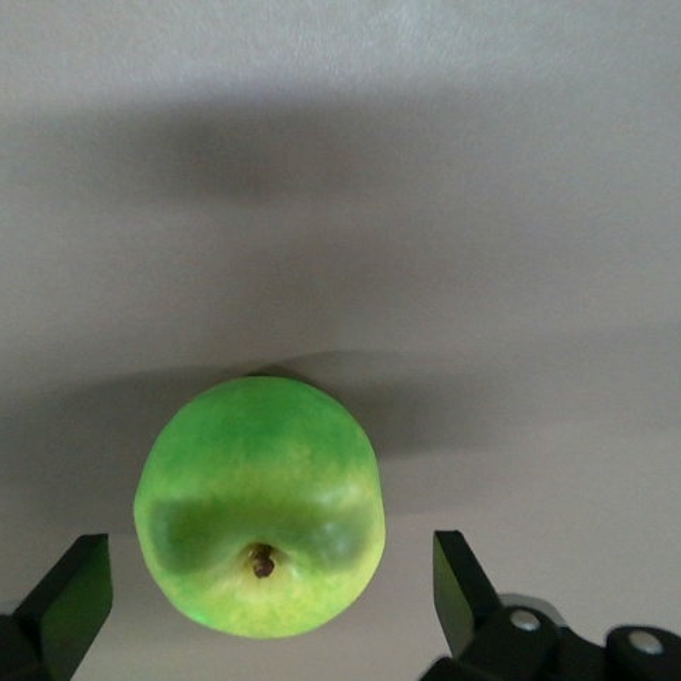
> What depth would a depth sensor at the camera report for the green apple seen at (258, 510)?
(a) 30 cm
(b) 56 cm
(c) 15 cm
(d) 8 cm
c
